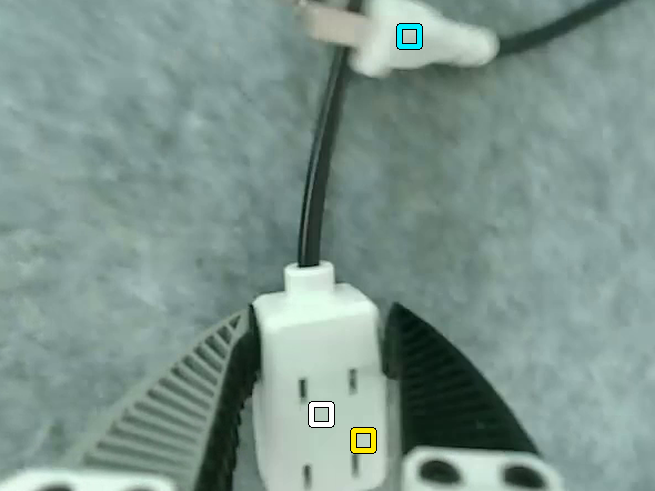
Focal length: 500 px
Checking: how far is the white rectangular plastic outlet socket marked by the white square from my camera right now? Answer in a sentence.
The photo places the white rectangular plastic outlet socket marked by the white square at a depth of 0.113 m.
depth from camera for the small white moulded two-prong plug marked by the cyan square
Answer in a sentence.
From the viewpoint of this photo, the small white moulded two-prong plug marked by the cyan square is 0.103 m away.
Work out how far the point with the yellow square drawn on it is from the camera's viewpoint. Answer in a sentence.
The camera sees the point with the yellow square drawn on it at a depth of 0.118 m.
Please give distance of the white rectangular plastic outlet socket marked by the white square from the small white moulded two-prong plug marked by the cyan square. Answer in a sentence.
Taking depth into account, the white rectangular plastic outlet socket marked by the white square and the small white moulded two-prong plug marked by the cyan square are 0.084 m apart.
